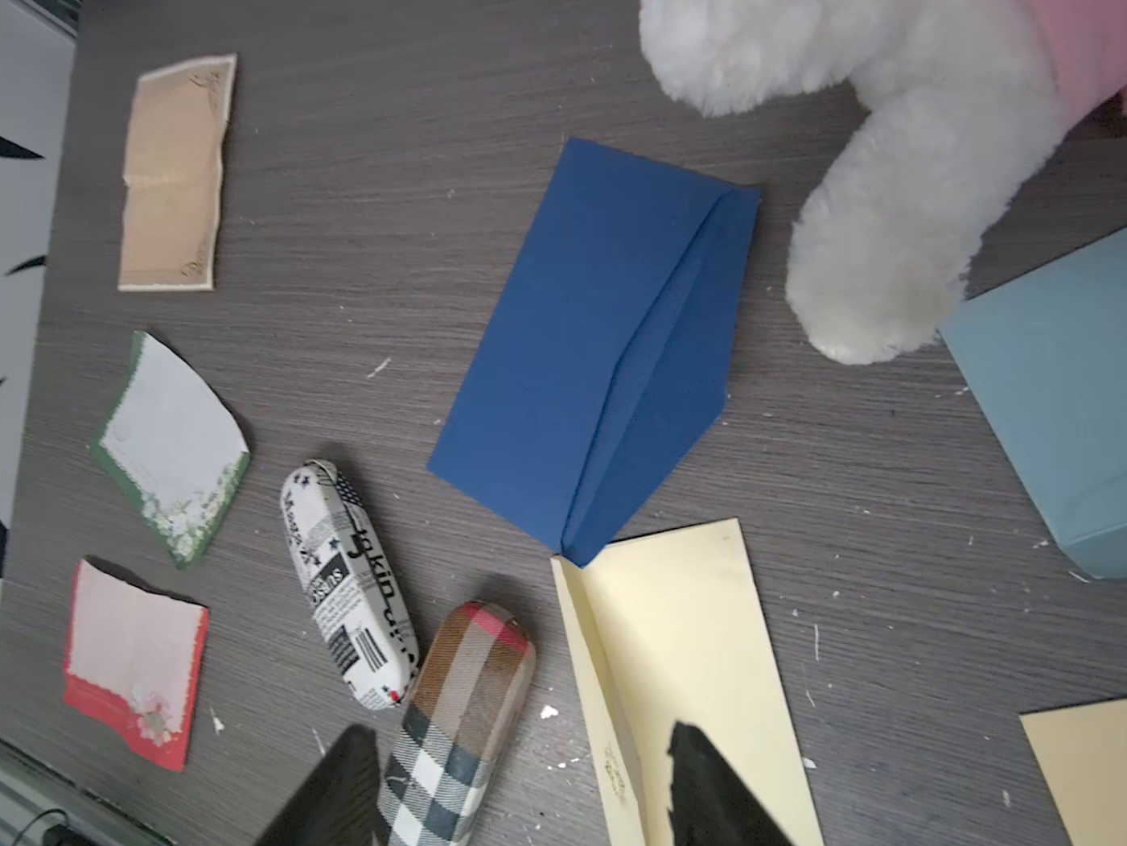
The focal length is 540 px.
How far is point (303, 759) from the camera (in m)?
0.393
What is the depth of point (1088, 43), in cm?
19.5
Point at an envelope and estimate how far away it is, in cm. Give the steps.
Pixel: (590, 399)
Endpoints: (498, 302), (724, 401)
Span in the image = sqrt((724 - 498)^2 + (401 - 302)^2) = 247 px
Actual span ≈ 15.5 cm
Distance = focal length * actual span / span in the image = 540 * 15.5 / 247 = 33.9 cm
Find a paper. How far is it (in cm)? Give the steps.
Pixel: (660, 610)
Endpoints: (590, 744), (785, 702)
Span in the image = sqrt((785 - 590)^2 + (744 - 702)^2) = 199 px
Actual span ≈ 10.7 cm
Distance = focal length * actual span / span in the image = 540 * 10.7 / 199 = 29.0 cm
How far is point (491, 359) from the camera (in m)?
0.357
